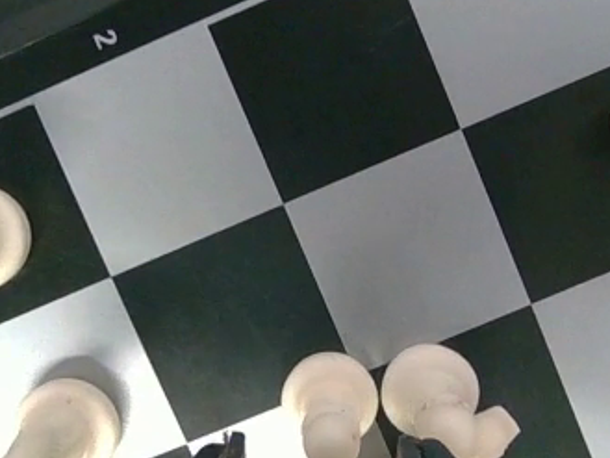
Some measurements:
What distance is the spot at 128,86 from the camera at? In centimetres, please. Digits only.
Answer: 11.8
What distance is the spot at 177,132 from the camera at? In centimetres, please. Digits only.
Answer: 11.9
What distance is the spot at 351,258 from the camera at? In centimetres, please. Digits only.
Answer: 12.1
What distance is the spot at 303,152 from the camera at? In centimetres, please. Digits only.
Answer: 11.9
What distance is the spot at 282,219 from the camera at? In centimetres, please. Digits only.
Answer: 12.0
